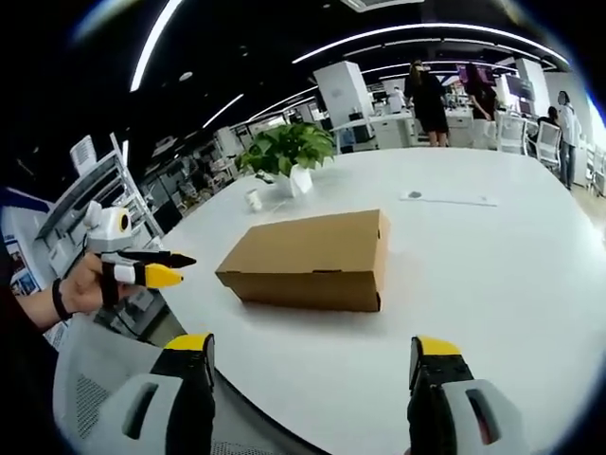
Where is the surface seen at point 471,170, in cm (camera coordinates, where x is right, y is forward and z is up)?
(58.4, 52.3, 27.1)

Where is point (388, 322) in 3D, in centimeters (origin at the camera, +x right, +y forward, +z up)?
(11.3, 26.2, -11.5)

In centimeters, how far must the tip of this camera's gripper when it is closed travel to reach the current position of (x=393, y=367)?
16.1

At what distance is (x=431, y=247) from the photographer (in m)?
0.341

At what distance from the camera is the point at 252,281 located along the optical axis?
13.03 inches

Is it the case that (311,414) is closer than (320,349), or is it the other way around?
(311,414)

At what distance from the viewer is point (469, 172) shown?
513 mm

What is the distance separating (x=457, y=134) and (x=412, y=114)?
0.733m

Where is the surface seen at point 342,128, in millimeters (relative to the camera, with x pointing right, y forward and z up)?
(589, 3335, 2205)

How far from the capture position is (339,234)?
31.6 centimetres

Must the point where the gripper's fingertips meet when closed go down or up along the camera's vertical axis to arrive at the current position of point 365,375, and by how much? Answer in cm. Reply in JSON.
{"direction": "down", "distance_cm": 11.5}

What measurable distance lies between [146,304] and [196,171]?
4.537 metres

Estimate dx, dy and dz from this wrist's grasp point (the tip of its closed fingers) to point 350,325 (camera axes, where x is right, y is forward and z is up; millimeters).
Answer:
(49, 156, -69)

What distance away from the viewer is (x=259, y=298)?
0.368m

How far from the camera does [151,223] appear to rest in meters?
1.586

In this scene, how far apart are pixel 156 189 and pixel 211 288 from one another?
6165 mm

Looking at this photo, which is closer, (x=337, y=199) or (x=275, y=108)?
(x=337, y=199)

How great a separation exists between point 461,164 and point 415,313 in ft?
2.257

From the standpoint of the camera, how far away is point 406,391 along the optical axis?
0.569ft

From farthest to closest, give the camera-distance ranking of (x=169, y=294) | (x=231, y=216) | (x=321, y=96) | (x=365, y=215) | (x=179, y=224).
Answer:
1. (x=321, y=96)
2. (x=179, y=224)
3. (x=231, y=216)
4. (x=169, y=294)
5. (x=365, y=215)

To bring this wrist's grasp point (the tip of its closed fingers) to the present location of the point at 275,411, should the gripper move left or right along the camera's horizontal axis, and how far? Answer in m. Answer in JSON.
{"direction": "left", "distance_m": 0.061}

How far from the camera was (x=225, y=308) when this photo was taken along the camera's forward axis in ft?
1.326

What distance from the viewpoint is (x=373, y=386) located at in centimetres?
19.6

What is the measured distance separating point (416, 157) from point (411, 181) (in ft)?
0.964

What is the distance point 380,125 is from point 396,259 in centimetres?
313.6

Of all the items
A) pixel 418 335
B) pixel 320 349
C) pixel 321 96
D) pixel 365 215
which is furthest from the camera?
pixel 321 96

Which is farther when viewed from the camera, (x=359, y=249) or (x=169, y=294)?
(x=169, y=294)
